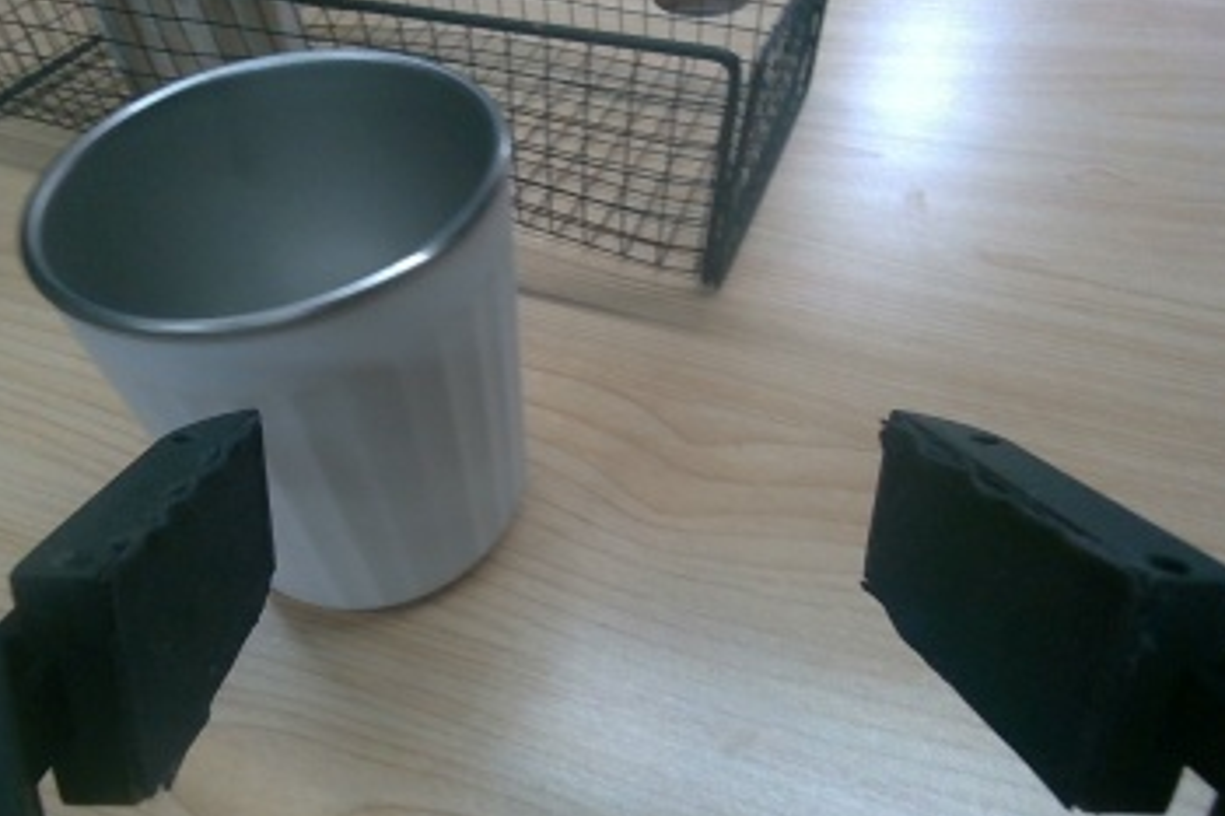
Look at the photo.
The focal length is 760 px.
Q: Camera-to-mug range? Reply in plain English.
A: Close to 12.2 cm.
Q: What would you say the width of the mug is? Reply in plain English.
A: About 7.5 cm across.
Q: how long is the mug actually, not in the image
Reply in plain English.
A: It's 11.9 cm long.
